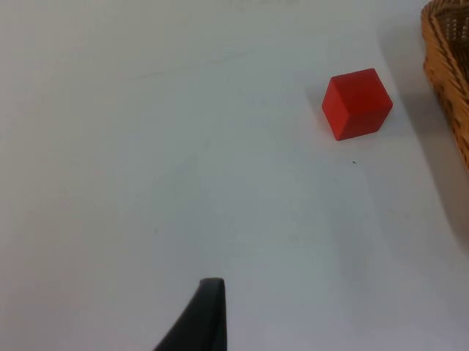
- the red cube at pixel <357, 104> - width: 6.8 cm.
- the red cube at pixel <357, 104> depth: 43.7 cm.
